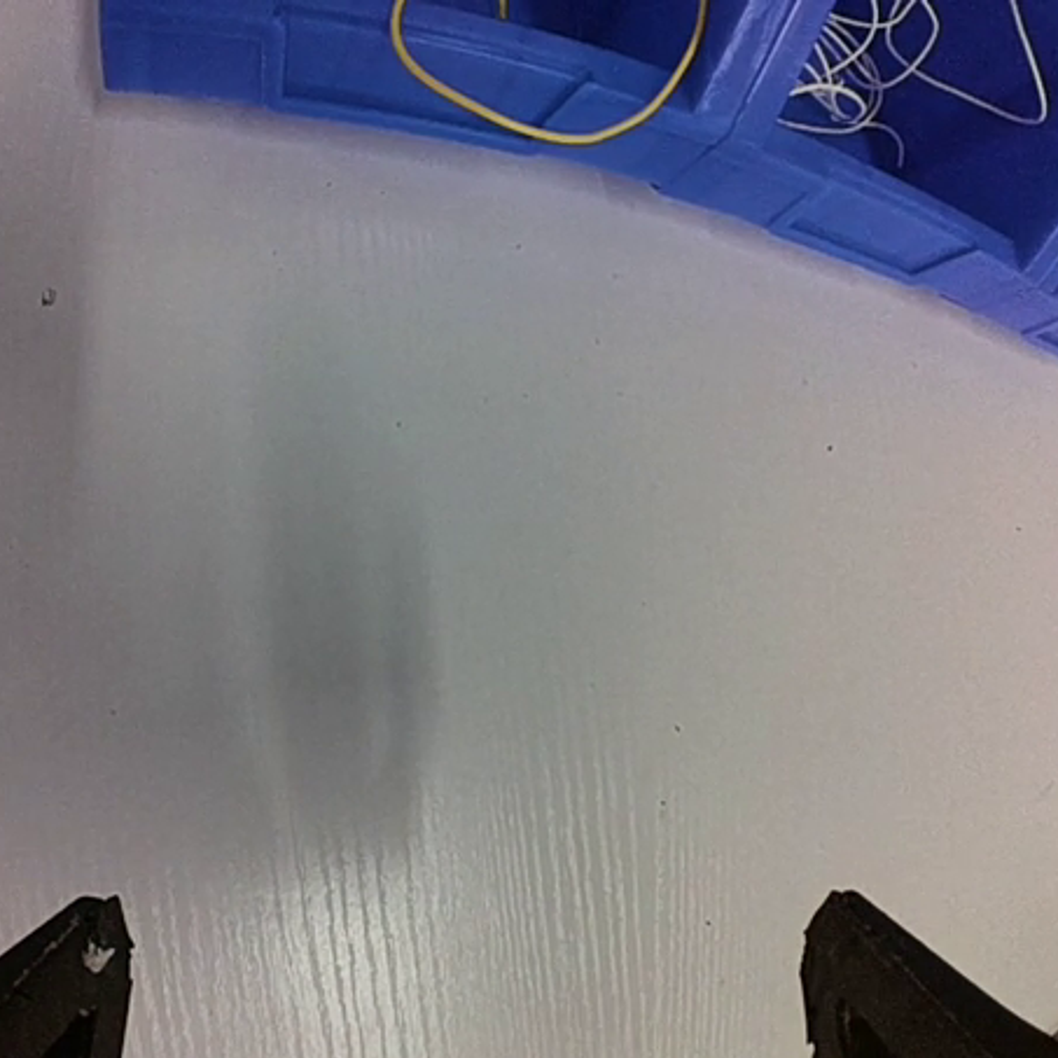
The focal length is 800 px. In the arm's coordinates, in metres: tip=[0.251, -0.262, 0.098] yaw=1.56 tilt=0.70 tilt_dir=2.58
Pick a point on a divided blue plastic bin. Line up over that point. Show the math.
Divided blue plastic bin: at (991, 209)
Where the gripper would land: (309, 822)
Error right in the picture ~ 0.225 m
Error up in the picture ~ 0.196 m
Picture right, in the arm's axes = (cos(yaw), sin(yaw)) = (cos(1.56), sin(1.56)) = (0.011, 1.000)
Picture up, in the arm's axes = (-sin(yaw), cos(yaw)) = (-1.000, 0.011)
Move = error right * picture right + error up * picture up = 0.225 * (0.011, 1.000) + 0.196 * (-1.000, 0.011) = (-0.194, 0.227) m
Target = tip + move = (0.251, -0.262) + (-0.194, 0.227) = (0.057, -0.035) m
Distance to move = sqrt((-0.194)**2 + 0.227**2) = 0.299 m
Lined up already (within 0.02 m)? 0.299 >= 0.02, so no
